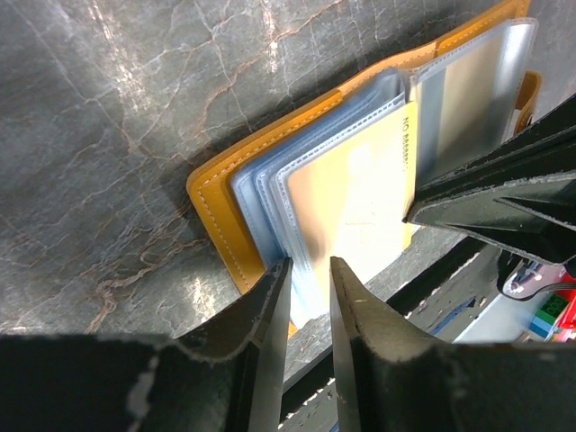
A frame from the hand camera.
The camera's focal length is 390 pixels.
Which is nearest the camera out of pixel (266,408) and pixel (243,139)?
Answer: pixel (266,408)
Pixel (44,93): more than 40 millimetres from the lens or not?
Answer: yes
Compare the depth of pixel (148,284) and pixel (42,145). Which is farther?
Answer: pixel (148,284)
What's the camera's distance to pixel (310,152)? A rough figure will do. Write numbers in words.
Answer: one hundred twenty-one millimetres
